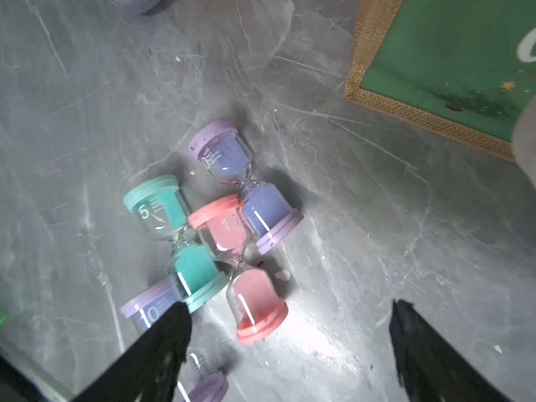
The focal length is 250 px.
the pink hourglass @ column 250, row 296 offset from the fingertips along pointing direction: 0.07 m.
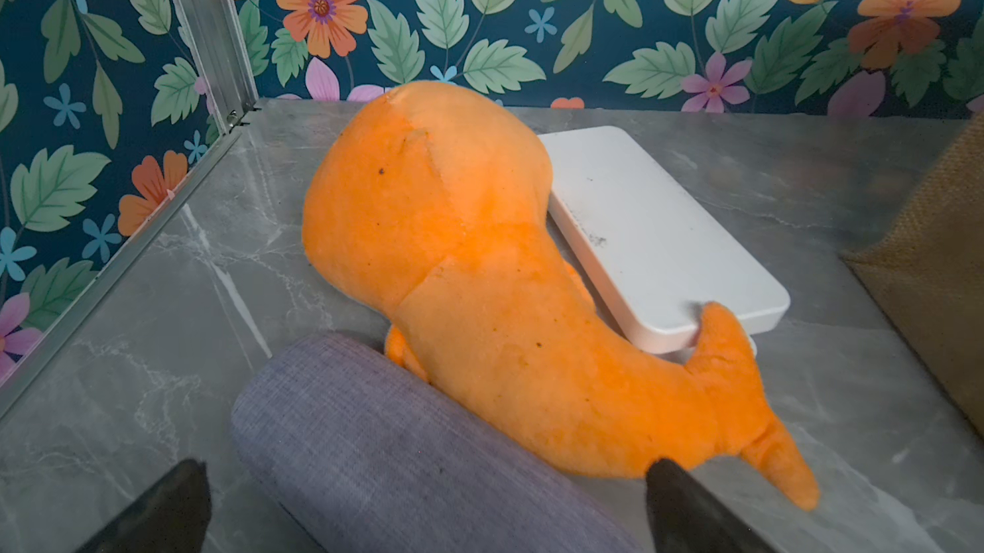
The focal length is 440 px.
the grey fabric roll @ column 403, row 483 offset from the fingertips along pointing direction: 0.03 m.
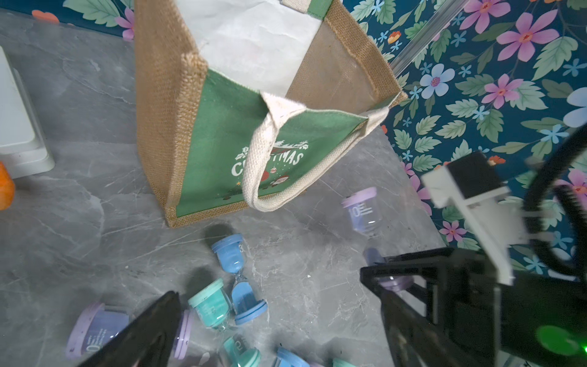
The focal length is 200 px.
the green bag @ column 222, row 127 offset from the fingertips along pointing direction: 0.10 m.
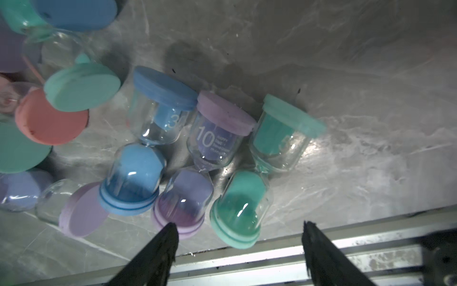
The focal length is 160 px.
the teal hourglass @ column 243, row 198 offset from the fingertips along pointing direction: 0.03 m.
